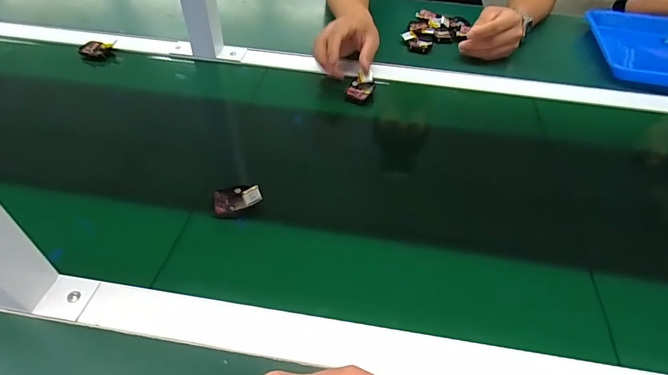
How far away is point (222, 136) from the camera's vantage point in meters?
0.739

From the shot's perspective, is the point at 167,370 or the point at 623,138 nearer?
the point at 167,370

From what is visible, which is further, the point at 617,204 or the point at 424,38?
the point at 617,204

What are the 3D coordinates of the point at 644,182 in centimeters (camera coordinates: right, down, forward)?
(82.7, -1.3, 107.7)

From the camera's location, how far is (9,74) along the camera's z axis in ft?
1.893

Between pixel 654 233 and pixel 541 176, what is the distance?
312 millimetres

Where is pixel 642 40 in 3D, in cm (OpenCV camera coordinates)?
(58.7, -28.0, 76.9)

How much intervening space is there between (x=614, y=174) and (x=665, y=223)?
0.176m

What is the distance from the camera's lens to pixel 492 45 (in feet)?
2.062

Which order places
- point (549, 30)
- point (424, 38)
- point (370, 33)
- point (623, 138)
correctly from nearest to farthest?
point (370, 33) → point (424, 38) → point (549, 30) → point (623, 138)

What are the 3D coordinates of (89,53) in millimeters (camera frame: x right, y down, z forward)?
(-383, -211, 632)

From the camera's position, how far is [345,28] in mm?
558

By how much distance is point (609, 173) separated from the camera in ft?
3.754

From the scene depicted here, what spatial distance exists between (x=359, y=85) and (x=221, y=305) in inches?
13.95

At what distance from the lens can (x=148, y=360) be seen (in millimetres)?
325

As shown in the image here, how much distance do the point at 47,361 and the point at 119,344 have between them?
5.1 centimetres

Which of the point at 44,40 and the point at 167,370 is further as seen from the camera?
the point at 44,40

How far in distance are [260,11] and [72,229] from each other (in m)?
0.548

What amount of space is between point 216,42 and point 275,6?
236 millimetres

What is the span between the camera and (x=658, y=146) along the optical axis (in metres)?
1.082

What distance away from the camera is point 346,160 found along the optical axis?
664mm

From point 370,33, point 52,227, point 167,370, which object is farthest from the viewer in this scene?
point 370,33

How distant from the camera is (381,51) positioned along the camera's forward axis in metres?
0.673
